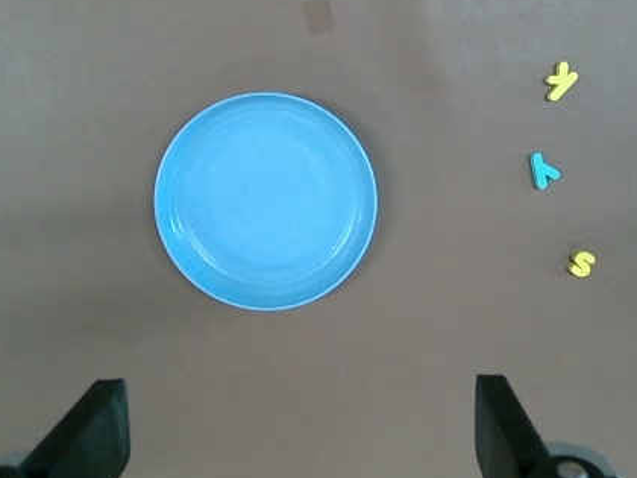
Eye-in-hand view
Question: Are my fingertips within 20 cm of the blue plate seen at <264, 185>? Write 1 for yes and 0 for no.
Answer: 0

